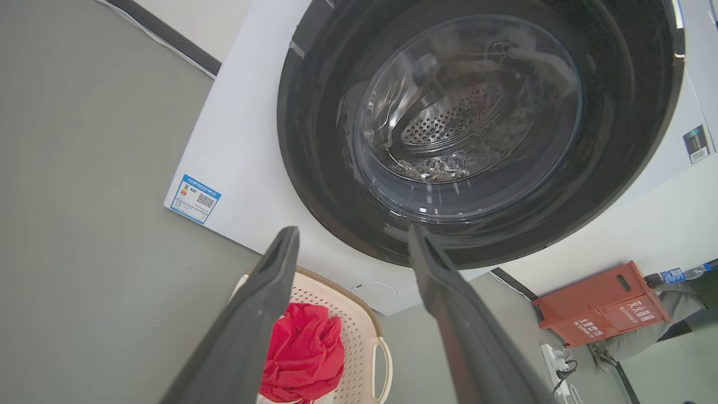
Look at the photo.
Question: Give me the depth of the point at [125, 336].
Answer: 40.4cm

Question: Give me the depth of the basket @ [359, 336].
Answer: 52.9cm

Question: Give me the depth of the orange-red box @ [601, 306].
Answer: 120.5cm

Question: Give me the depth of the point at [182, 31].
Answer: 79.6cm

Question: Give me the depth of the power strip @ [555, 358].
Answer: 114.8cm

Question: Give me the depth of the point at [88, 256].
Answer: 43.3cm

